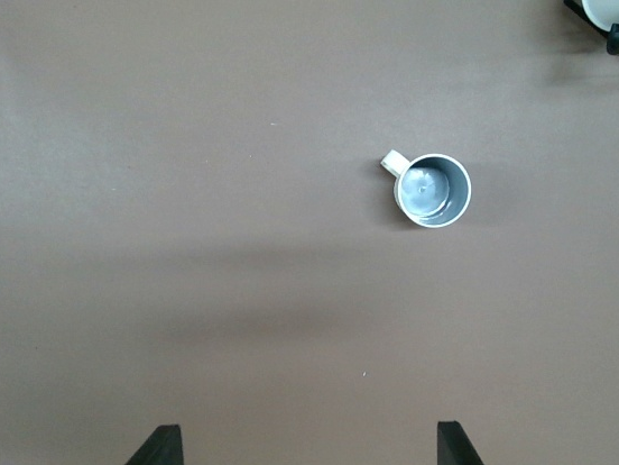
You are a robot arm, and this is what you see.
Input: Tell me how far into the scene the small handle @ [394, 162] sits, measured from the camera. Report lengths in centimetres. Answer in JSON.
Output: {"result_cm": 55.2}
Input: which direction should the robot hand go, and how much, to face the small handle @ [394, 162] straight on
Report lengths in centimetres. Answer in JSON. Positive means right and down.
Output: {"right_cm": 8.3, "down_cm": -15.2}
